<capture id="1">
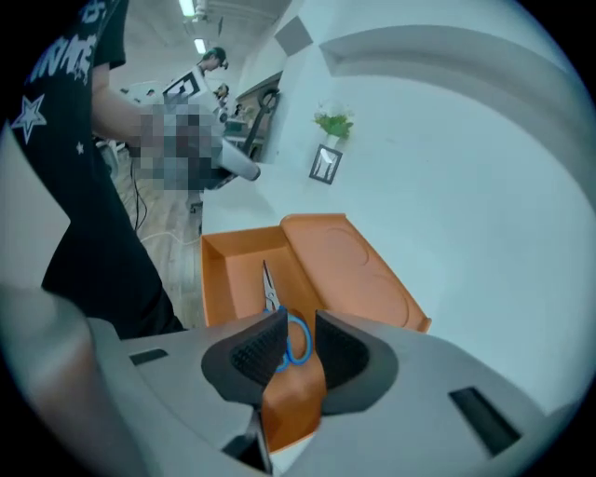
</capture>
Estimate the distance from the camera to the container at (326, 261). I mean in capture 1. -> around 24.3 cm
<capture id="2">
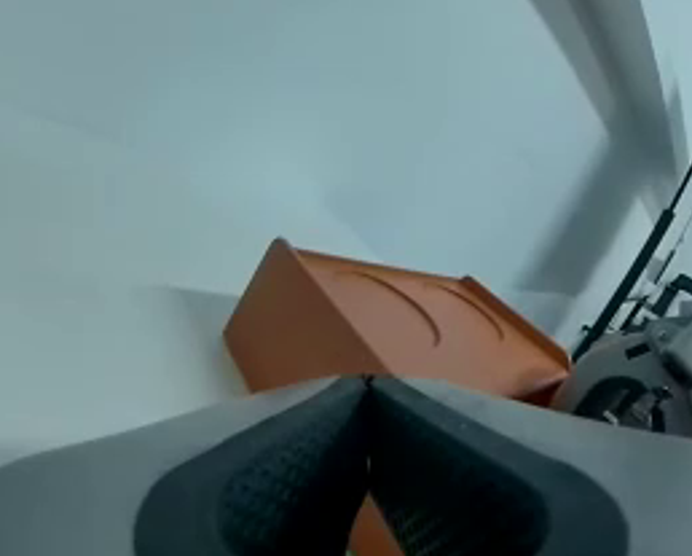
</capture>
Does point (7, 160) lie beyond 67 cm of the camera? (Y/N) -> N
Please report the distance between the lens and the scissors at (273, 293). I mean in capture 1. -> around 23.9 cm
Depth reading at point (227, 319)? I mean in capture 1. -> around 19.4 cm
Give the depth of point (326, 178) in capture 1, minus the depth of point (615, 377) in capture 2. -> 49.5 cm
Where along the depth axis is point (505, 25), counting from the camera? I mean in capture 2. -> around 85.9 cm
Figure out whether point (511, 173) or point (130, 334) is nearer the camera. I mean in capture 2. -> point (130, 334)
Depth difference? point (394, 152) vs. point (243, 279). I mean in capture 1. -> around 27.1 cm
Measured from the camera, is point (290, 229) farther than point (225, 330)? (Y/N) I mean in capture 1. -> Y
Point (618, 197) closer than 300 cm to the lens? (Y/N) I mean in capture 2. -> Y
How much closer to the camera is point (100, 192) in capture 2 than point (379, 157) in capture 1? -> 12.1 cm
